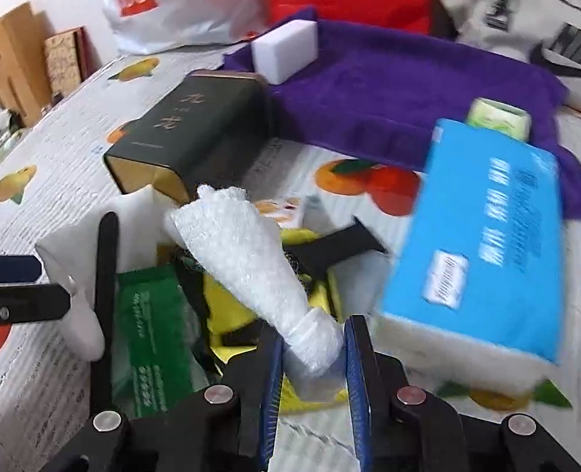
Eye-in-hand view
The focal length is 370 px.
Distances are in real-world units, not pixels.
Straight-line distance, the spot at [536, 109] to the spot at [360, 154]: 7 in.
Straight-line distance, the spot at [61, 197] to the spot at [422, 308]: 13 in.
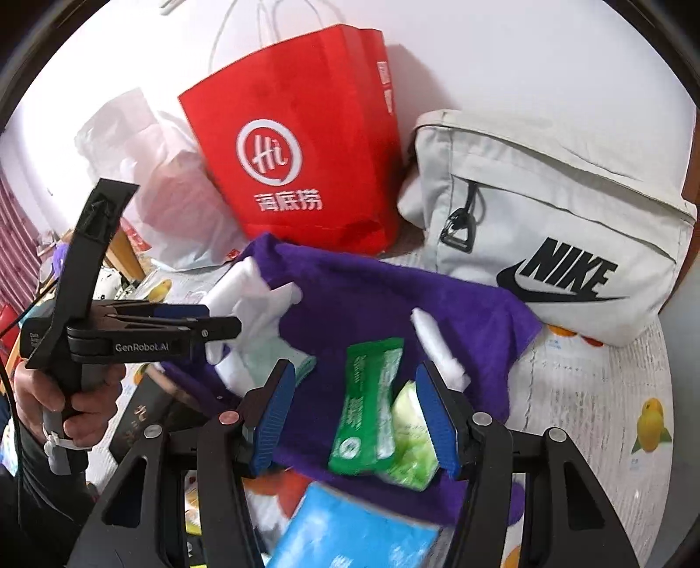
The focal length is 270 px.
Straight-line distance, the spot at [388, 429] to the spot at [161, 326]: 7 in.
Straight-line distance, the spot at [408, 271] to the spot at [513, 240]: 4 in.
